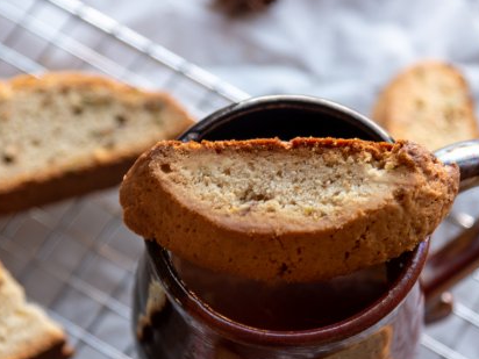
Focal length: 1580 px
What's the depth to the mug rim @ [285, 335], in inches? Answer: 15.7 inches
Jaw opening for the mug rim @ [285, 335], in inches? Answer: 2.8 inches
